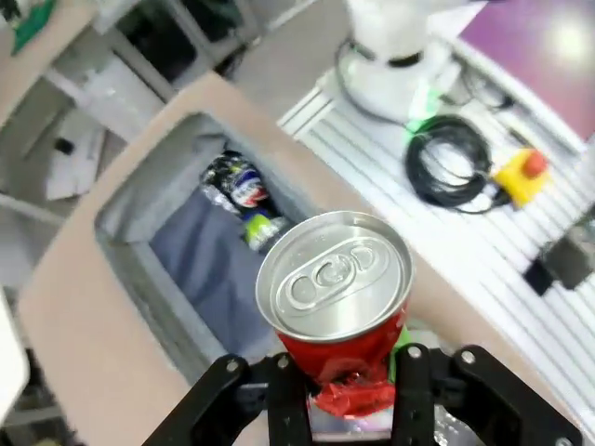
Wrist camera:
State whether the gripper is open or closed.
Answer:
Closed around a can
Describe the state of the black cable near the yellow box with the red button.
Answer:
The black cable is coiled up in a loop.
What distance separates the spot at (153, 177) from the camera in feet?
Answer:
roughly 1.4 ft
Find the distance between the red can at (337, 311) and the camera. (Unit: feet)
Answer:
roughly 0.3 ft
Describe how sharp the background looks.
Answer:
The background is blurry, especially toward the edges of the photo.
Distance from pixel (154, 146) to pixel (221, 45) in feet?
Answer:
roughly 5.0 ft
